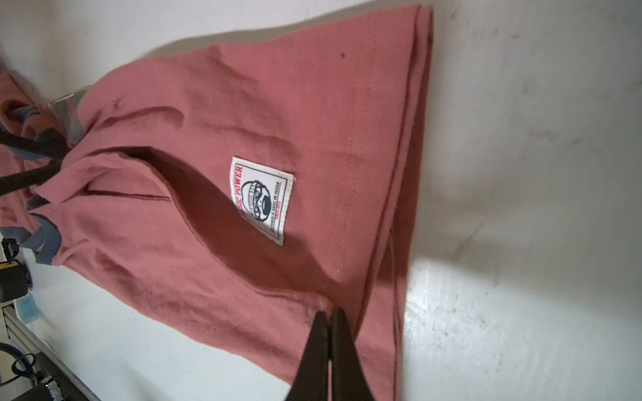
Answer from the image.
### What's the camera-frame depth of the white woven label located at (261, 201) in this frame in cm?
I'd estimate 13.4 centimeters.

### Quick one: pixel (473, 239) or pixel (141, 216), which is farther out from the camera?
The more distant is pixel (141, 216).

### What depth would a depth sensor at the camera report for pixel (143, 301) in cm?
21.7 centimeters from the camera.

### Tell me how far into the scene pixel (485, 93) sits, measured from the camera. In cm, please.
Roughly 9.5 centimeters from the viewpoint.

